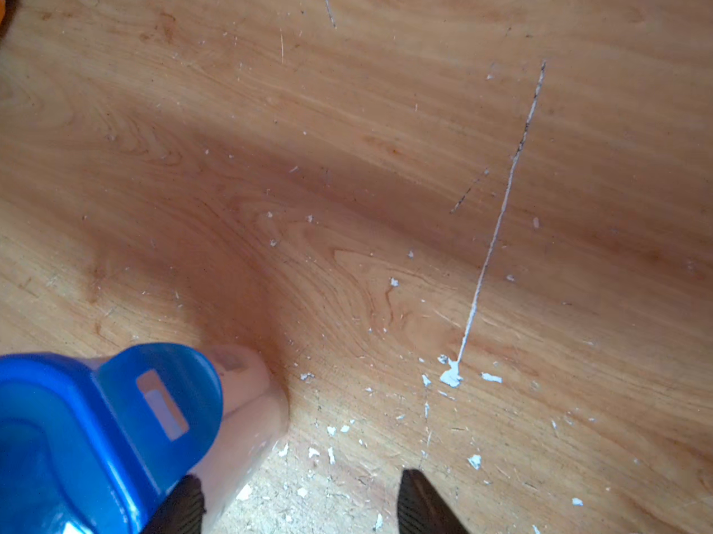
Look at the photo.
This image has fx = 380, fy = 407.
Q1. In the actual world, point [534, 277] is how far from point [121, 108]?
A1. Estimated: 29.8 centimetres.

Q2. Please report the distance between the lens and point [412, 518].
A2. It's roughly 9.3 centimetres from the lens.

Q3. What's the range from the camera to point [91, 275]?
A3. Looks like 24.8 centimetres.

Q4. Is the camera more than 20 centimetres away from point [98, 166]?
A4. yes

